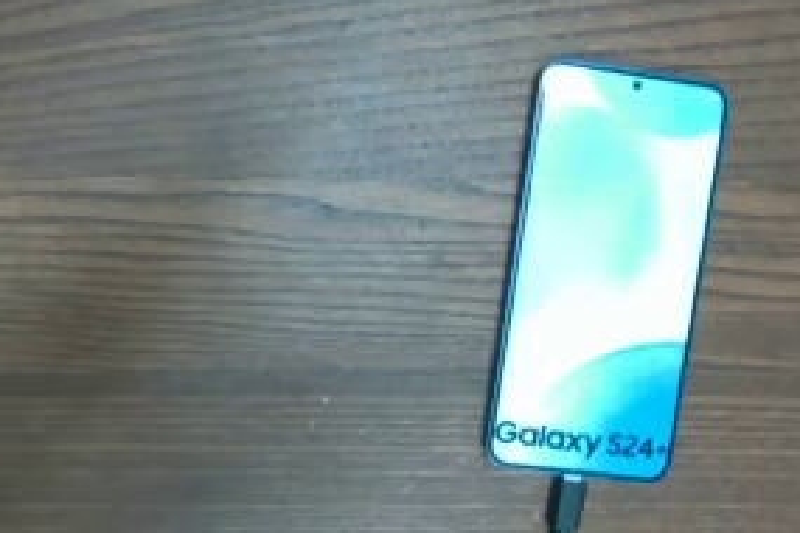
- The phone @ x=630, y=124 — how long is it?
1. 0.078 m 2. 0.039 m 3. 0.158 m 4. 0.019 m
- 3
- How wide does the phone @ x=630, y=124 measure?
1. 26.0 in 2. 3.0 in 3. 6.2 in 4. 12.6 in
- 2
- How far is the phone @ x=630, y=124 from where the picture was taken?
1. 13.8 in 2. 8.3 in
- 1
